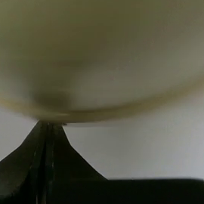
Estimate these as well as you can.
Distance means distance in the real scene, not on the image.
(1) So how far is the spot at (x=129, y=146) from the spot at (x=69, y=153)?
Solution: about 5.4 inches
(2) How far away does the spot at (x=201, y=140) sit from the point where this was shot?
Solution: about 8.8 inches
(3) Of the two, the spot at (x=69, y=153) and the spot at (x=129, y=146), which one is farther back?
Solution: the spot at (x=129, y=146)
